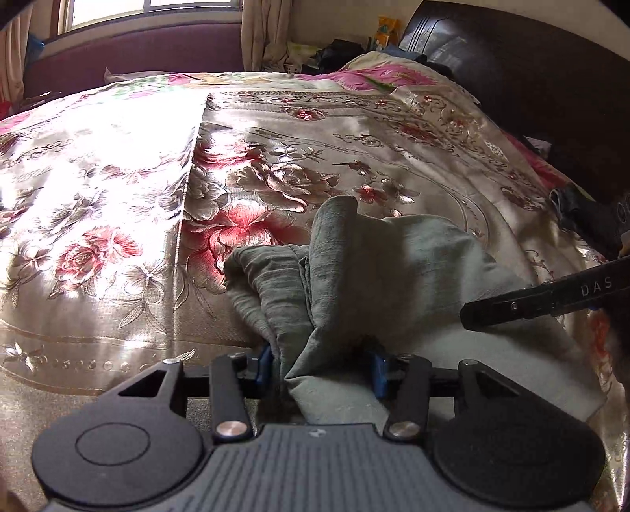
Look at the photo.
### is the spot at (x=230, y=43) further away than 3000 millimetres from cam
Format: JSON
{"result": false}

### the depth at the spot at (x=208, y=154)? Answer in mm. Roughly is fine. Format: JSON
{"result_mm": 322}

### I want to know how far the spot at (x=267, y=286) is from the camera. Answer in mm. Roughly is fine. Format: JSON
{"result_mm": 151}

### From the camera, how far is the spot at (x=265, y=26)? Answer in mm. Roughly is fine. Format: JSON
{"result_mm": 1524}

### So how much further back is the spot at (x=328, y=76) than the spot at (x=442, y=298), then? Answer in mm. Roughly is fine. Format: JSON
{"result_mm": 798}

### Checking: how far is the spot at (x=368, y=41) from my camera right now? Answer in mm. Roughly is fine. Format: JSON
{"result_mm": 1509}

